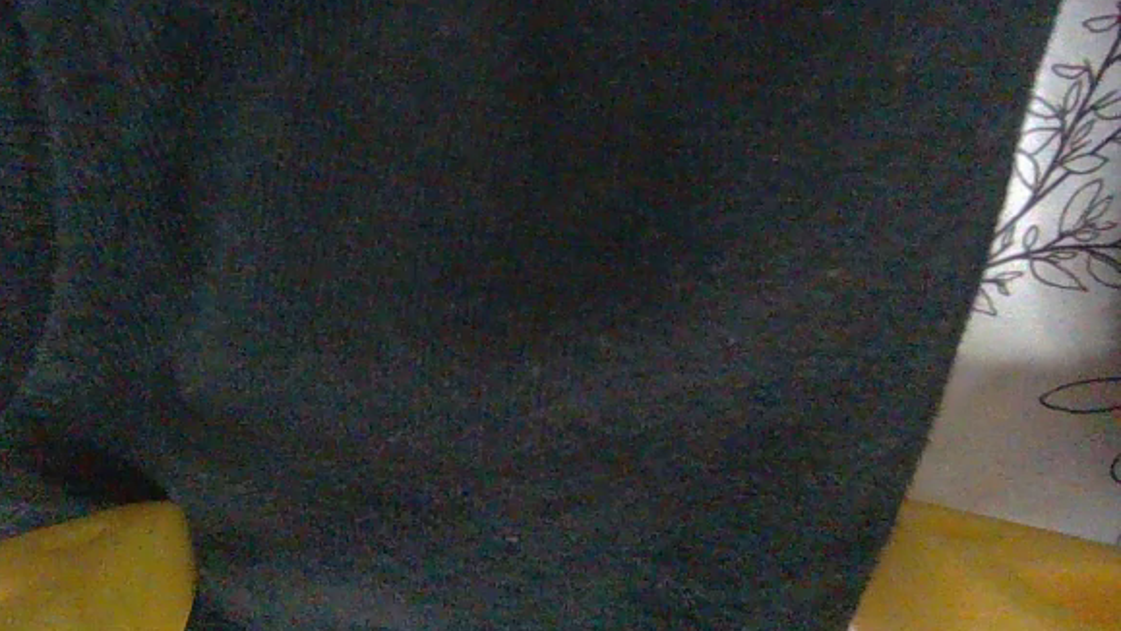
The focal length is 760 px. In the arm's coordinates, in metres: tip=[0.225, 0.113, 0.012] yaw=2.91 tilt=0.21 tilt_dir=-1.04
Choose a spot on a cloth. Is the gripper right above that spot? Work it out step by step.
Cloth: at (452, 188)
Spot straight below the gripper: (516, 535)
Error right in the picture ≈ -0.006 m
Error up in the picture ≈ 0.044 m
Picture right, in the arm's axes = (cos(yaw), sin(yaw)) = (cos(2.91), sin(2.91)) = (-0.973, 0.230)
Picture up, in the arm's axes = (-sin(yaw), cos(yaw)) = (-0.230, -0.973)
Move = error right * picture right + error up * picture up = -0.006 * (-0.973, 0.230) + 0.044 * (-0.230, -0.973) = (-0.004, -0.044) m
New position = tip + move = (0.225, 0.113) + (-0.004, -0.044) = (0.221, 0.069) m
Length of the move = sqrt((-0.004)^2 + (-0.044)^2) = 0.044 m
Lined up (within 0.02 m)? 0.044 >= 0.02, so no
